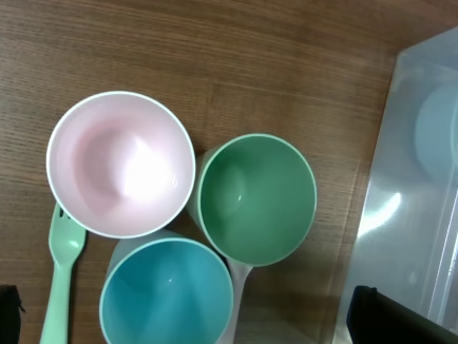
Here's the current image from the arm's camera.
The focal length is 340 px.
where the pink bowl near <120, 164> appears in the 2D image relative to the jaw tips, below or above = above
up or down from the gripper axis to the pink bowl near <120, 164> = down
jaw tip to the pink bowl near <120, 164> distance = 17.4 centimetres
